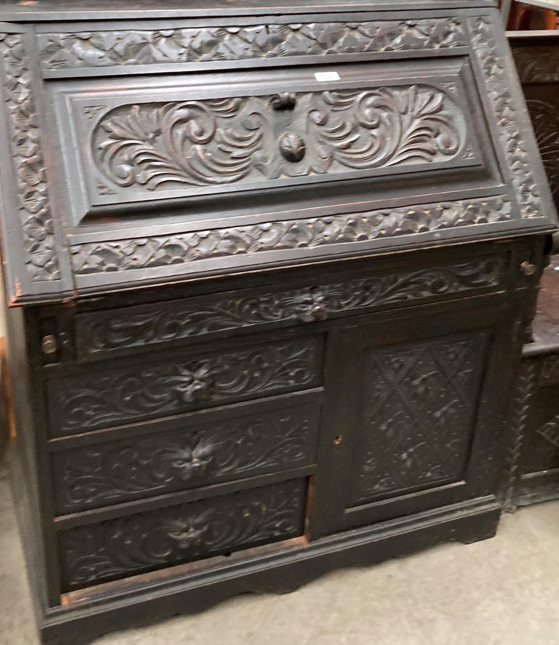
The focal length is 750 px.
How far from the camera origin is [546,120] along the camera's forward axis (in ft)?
6.34

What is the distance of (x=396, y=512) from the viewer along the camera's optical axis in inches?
68.9

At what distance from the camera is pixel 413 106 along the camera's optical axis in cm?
145

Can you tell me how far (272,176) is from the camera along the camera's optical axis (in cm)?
133

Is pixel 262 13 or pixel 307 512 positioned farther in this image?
pixel 307 512

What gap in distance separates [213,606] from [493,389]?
2.56 ft

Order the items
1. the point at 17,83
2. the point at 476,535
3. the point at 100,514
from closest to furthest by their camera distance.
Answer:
the point at 17,83, the point at 100,514, the point at 476,535

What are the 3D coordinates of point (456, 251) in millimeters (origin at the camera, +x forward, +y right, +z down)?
(1445, 340, -137)

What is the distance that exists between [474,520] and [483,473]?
129 mm

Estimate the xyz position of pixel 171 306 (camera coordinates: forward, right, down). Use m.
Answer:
(1.27, -0.18, -0.03)

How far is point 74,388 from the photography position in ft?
4.22

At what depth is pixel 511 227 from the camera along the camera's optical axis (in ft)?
4.74

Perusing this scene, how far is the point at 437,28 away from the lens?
1.49 m

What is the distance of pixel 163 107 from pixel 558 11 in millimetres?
1535

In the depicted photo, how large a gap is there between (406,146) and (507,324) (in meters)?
0.45

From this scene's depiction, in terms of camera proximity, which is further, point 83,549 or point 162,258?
point 83,549

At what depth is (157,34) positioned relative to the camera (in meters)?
1.31

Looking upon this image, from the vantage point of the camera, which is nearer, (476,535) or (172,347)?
(172,347)

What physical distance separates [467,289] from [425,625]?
0.75 metres

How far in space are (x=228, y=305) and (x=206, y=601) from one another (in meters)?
0.71

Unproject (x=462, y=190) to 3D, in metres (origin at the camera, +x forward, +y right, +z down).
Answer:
(1.45, 0.35, -0.25)

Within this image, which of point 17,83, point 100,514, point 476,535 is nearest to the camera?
point 17,83

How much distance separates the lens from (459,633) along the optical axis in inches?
64.9
